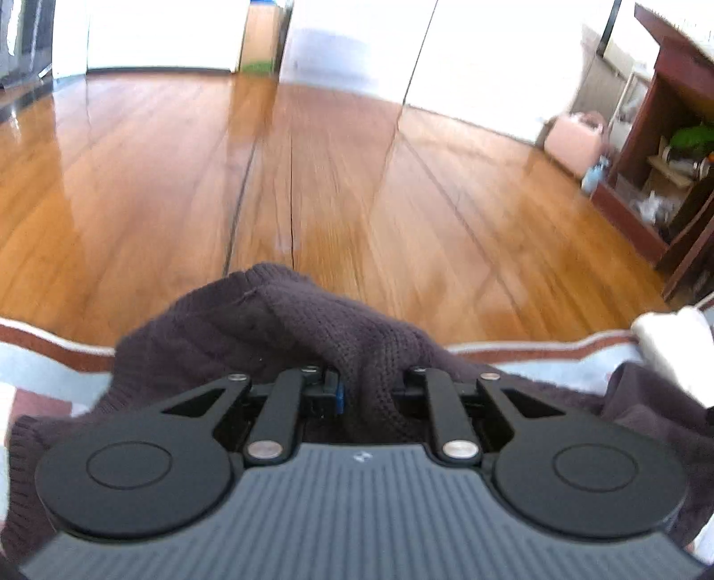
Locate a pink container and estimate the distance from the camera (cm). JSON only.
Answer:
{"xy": [575, 138], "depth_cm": 112.9}

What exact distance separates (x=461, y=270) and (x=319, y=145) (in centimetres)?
37.7

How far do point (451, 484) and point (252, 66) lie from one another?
4.380 ft

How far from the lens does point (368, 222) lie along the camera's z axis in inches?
17.85

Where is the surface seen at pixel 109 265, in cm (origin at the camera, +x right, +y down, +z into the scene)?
(-26.1, -2.0, 27.8)

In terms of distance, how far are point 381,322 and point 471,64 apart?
1406 millimetres

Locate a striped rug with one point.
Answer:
[48,365]

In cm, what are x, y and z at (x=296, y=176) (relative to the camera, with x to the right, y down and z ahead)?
(-9.8, -16.7, 49.6)

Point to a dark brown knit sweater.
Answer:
(277,321)

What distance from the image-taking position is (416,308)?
0.36m

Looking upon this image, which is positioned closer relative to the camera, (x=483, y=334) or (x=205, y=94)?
(x=483, y=334)

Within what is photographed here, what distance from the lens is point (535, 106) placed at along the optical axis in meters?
1.25

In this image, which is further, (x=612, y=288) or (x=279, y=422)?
(x=612, y=288)

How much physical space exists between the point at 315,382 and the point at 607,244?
933 millimetres

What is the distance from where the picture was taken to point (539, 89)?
1192 millimetres

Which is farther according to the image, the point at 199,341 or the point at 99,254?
the point at 99,254

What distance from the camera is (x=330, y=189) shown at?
492 mm

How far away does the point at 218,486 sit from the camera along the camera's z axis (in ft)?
0.16

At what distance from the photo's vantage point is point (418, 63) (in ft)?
3.52

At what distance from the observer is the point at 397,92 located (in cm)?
113.9
